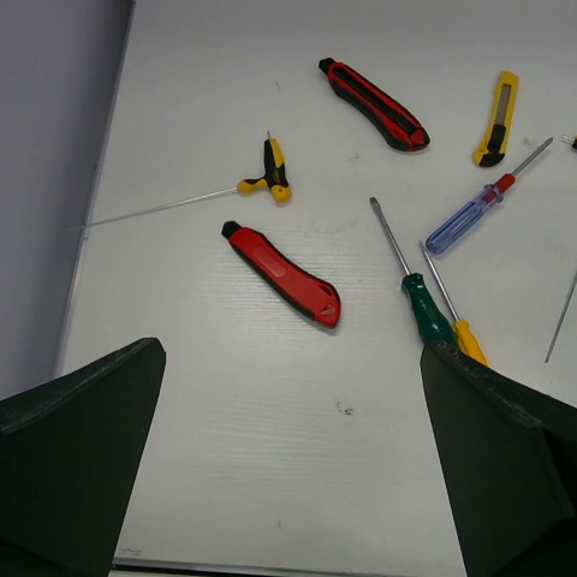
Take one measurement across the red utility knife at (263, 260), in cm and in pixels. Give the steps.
True span ≈ 15.5 cm
Endpoints: (222, 230), (340, 316)
Apparent span = √((340 − 222)² + (316 − 230)²) = 146 px
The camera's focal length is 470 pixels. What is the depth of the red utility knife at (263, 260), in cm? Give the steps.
Distance from the camera = focal length × true span / apparent span = 470 × 15.5 / 146 = 49.9 cm
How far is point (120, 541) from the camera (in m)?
0.419
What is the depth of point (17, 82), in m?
0.434
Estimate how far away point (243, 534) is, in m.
0.417
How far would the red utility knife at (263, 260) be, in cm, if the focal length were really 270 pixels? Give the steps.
Distance from the camera = focal length × true span / apparent span = 270 × 15.5 / 146 = 28.7 cm
